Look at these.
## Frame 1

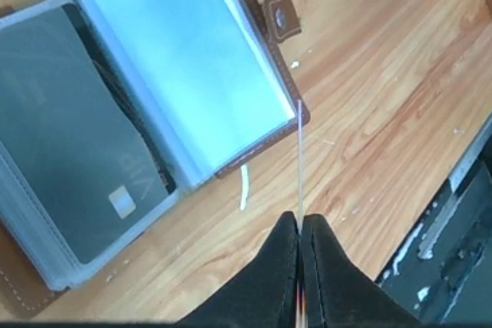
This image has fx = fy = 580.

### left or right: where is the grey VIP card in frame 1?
left

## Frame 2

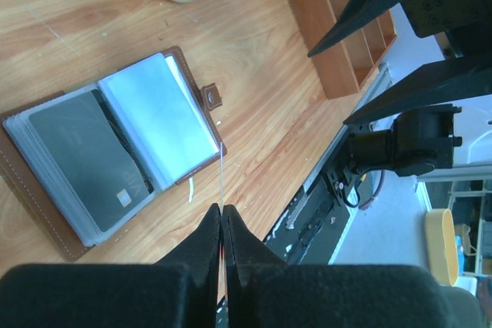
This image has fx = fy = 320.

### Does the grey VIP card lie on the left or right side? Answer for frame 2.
left

